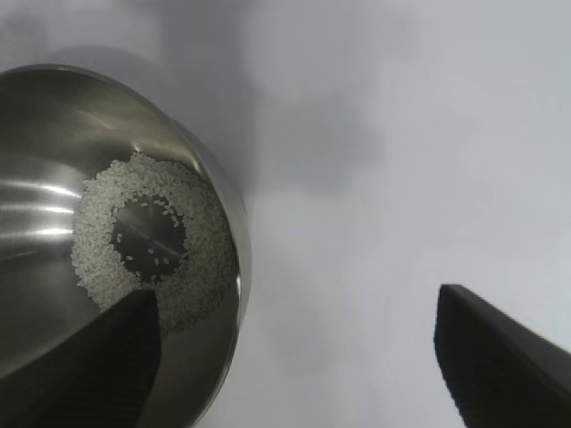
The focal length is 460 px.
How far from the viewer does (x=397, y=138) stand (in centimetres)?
29.1

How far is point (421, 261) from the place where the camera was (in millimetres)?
290

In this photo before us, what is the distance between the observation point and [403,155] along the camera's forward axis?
11.43 inches

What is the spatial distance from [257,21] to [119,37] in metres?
0.103

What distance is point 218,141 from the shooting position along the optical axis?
0.317 meters

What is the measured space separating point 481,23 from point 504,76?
0.035 m

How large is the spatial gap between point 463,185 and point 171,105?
203 mm

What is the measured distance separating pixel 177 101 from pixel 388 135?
0.483ft

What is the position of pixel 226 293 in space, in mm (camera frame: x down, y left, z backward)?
(59, 40, -298)

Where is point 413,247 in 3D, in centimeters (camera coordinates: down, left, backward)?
(2.8, -7.9, -29.1)

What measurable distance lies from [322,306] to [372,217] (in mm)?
68

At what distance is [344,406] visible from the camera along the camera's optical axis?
0.304 metres

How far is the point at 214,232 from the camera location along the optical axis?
30.9 centimetres

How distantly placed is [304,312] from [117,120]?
174 mm

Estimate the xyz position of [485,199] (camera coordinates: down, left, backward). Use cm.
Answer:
(-0.3, -12.0, -28.1)

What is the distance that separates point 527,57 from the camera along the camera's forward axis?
27.3 cm

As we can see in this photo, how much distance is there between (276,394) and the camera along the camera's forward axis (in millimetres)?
314

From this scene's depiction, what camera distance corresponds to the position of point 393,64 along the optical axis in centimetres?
29.0
